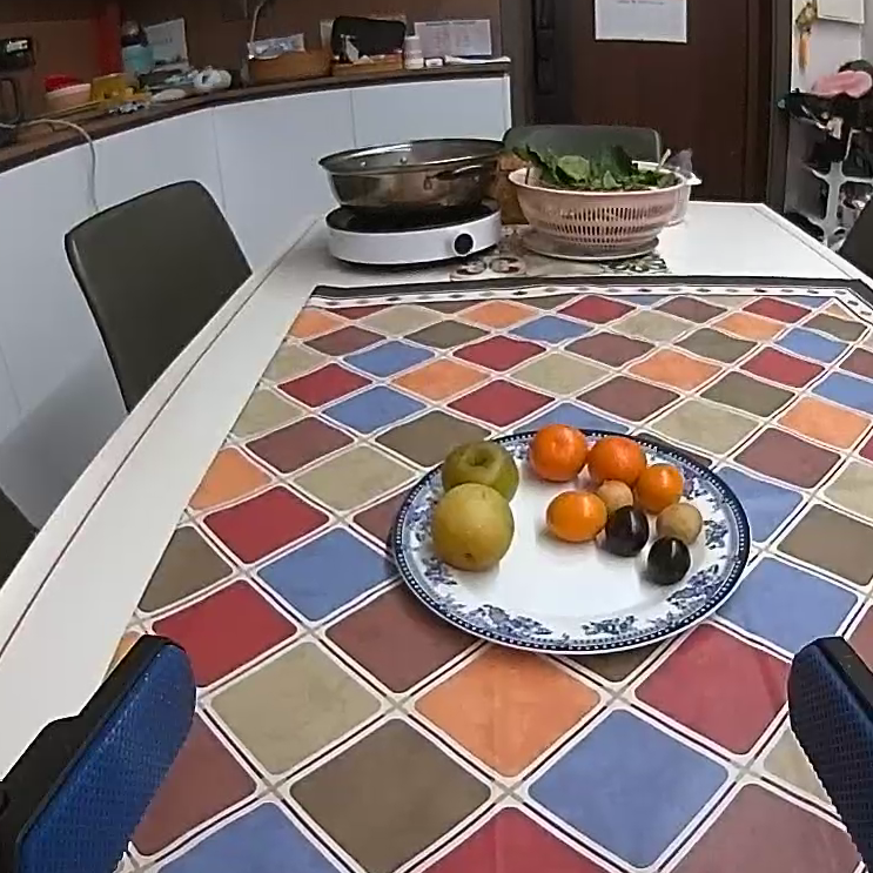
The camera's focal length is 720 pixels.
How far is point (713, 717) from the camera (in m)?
0.322
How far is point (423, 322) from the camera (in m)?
0.778
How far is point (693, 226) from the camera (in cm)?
112.6
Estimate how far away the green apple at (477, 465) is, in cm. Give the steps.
Real span: about 4.7 cm
Edges: (445, 460), (518, 473)
Span in the image = sqrt((518 - 445)^2 + (473 - 460)^2) = 74 px
Distance = focal length * real span / span in the image = 720 * 4.7 / 74 = 45.7 cm
